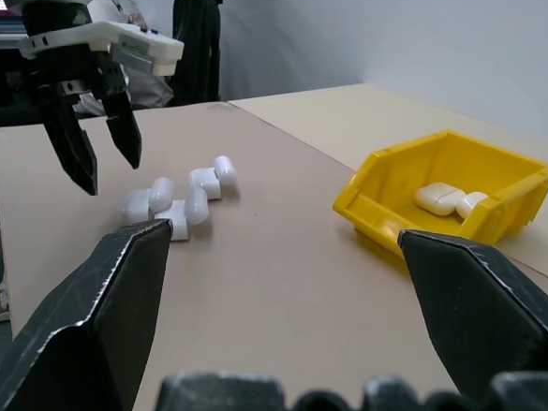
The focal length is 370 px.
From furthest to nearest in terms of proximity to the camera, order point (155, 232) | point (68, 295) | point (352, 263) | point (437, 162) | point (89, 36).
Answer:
point (437, 162)
point (352, 263)
point (89, 36)
point (155, 232)
point (68, 295)

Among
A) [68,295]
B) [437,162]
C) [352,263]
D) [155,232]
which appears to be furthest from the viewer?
[437,162]

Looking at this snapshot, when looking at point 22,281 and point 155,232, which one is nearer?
point 155,232

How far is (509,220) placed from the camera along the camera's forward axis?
0.34m

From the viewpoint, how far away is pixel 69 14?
0.27 metres

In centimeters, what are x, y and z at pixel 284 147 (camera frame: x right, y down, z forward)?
(1.5, -8.6, 54.7)

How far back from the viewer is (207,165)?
1.547 feet

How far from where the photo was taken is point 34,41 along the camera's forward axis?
256mm

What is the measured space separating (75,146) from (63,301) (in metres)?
0.27

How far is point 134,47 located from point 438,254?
0.25m

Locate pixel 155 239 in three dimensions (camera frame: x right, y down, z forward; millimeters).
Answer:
(-28, 8, 86)

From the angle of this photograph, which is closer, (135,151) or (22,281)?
(22,281)

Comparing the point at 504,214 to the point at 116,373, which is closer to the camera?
the point at 116,373

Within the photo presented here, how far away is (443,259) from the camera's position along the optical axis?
82 millimetres

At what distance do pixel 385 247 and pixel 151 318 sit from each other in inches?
10.57

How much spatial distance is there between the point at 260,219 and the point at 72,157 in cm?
17.9

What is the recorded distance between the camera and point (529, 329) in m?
0.06

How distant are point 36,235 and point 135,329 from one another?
323 millimetres

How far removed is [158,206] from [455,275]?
0.30 metres

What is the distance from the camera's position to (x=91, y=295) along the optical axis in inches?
2.35

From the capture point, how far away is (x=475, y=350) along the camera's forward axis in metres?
0.07

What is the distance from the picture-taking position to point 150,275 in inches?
3.19

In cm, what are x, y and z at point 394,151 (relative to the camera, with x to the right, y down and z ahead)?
(12.0, -5.4, 37.0)
